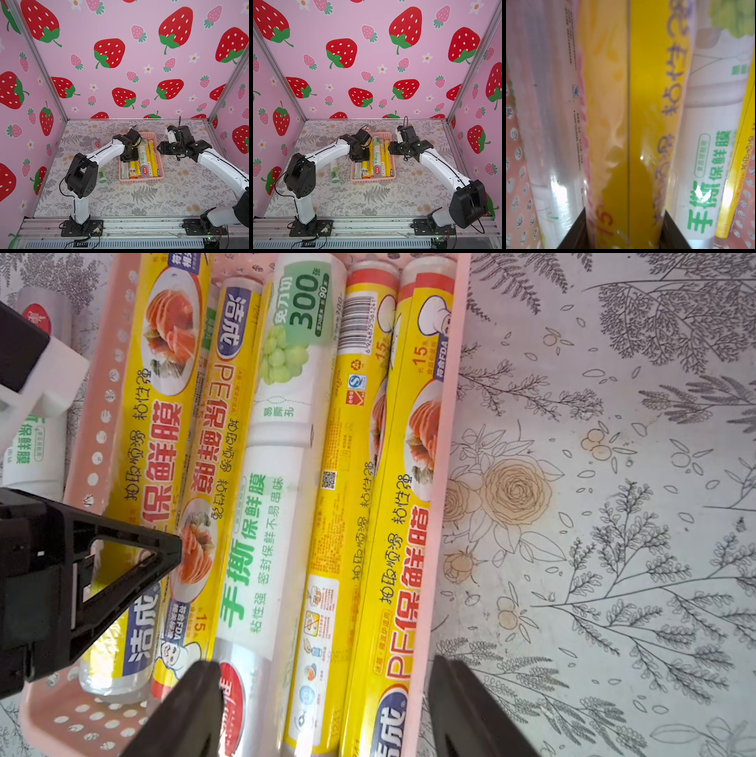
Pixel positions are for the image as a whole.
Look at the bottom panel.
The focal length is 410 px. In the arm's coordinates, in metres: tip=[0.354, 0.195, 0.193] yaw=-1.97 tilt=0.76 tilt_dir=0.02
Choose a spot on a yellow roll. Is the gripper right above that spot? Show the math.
Yellow roll: at (178, 291)
Spot straight below the gripper: (418, 612)
Error right in the picture ≈ -0.127 m
Error up in the picture ≈ 0.177 m
Picture right, in the arm's axes = (cos(yaw), sin(yaw)) = (cos(-1.97), sin(-1.97)) = (-0.389, -0.921)
Picture up, in the arm's axes = (-sin(yaw), cos(yaw)) = (0.921, -0.389)
Move = error right * picture right + error up * picture up = -0.127 * (-0.389, -0.921) + 0.177 * (0.921, -0.389) = (0.212, 0.048) m
Target = tip + move = (0.354, 0.195) + (0.212, 0.048) = (0.566, 0.243) m
Length of the move = sqrt(0.212^2 + 0.048^2) = 0.217 m
Lined up (within 0.02 m)? 0.217 >= 0.02, so no
